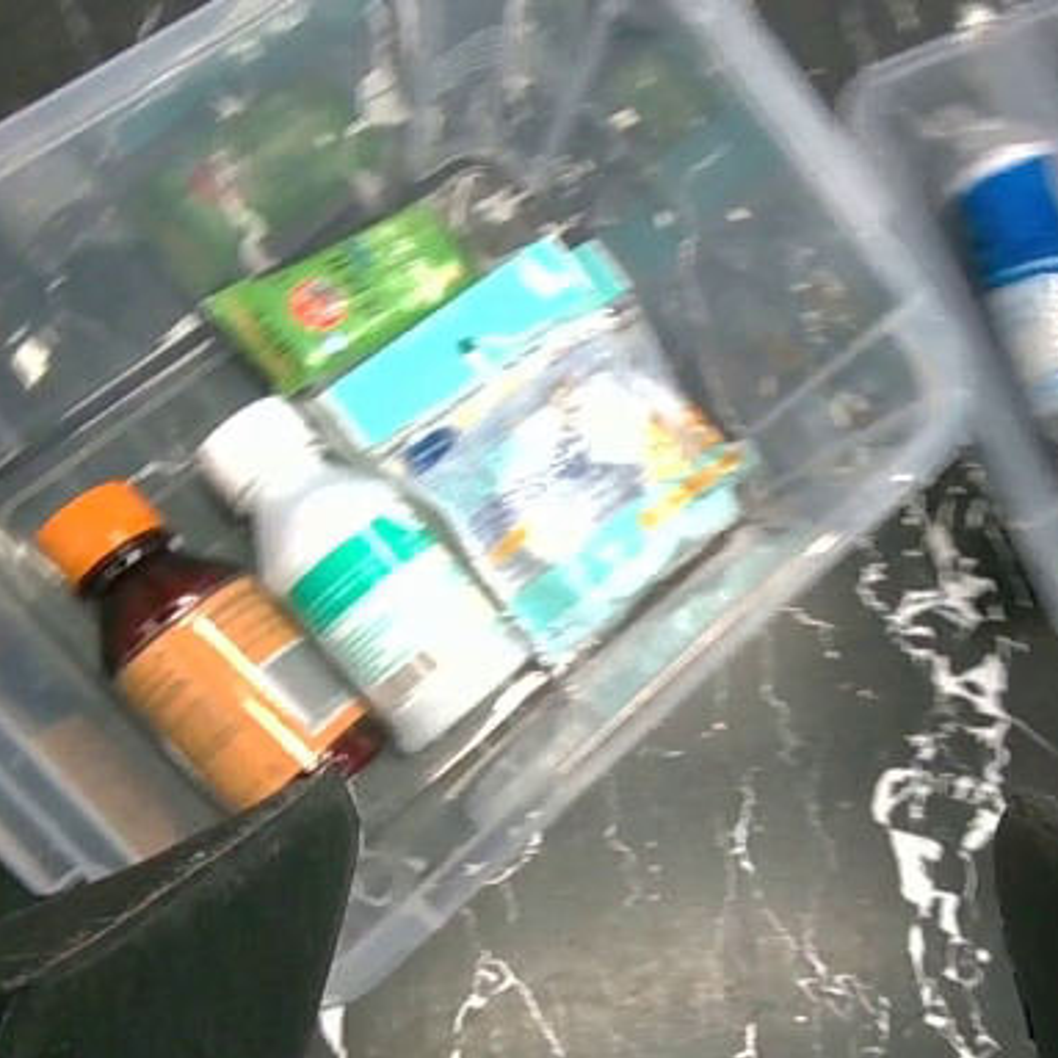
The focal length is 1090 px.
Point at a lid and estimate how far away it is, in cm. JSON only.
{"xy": [89, 526], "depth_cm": 27.1}
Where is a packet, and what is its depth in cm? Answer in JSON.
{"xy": [319, 316], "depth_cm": 30.0}
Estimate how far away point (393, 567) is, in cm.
28.3
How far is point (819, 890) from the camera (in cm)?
36.4
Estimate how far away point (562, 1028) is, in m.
0.336
